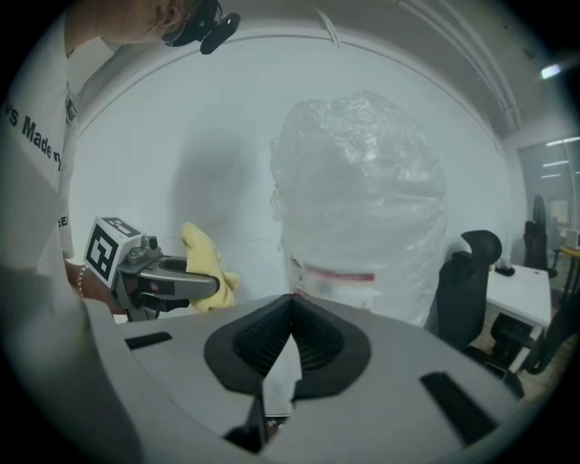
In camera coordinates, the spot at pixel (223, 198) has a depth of 13.7 inches.
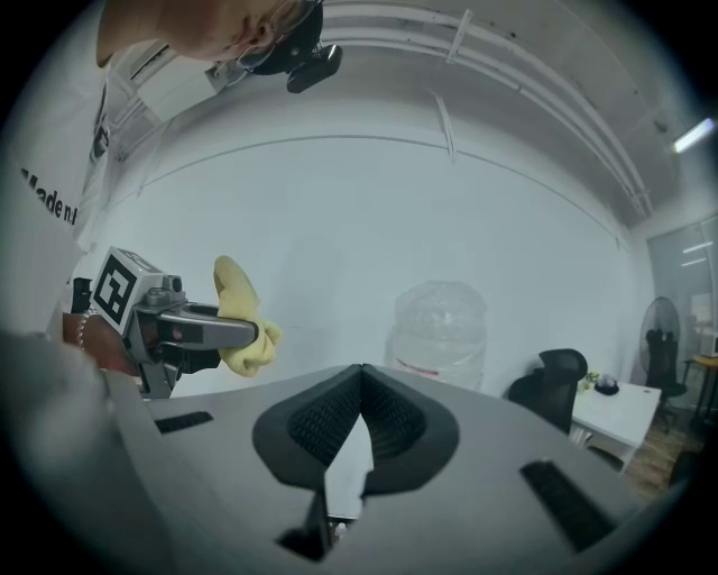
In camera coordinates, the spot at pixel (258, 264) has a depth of 24.4 inches.
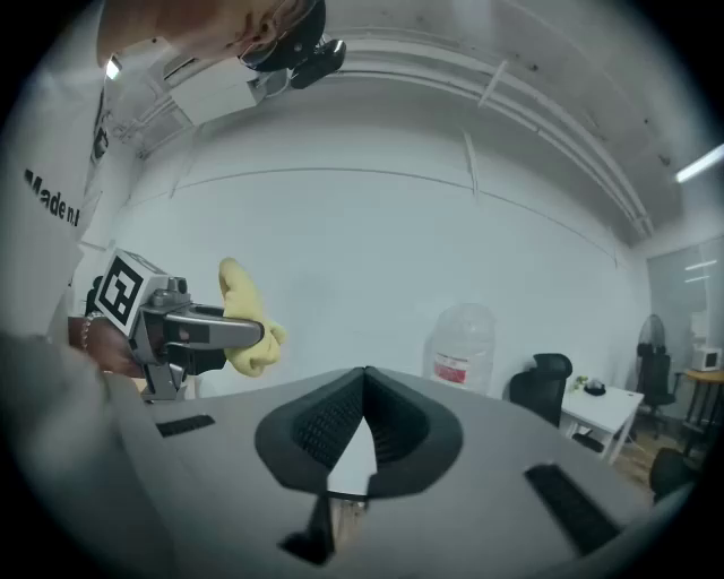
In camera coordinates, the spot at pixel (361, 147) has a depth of 35.9 inches.
